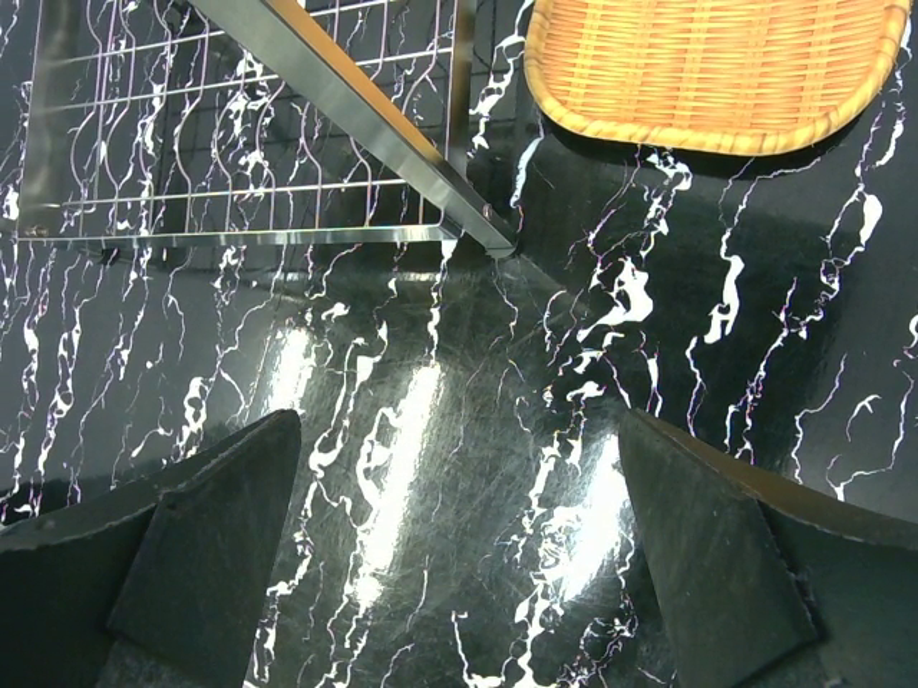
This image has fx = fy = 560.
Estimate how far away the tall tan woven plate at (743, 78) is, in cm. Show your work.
True span ≈ 18.9 cm
Opposite edges: (527, 77), (885, 77)
Span in the image = 885 - 527 = 358 px
Depth = focal length × true span / span in the image = 560 × 18.9 / 358 = 29.6 cm
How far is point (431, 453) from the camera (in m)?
0.380
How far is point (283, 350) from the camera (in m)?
0.429
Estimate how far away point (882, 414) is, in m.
0.292
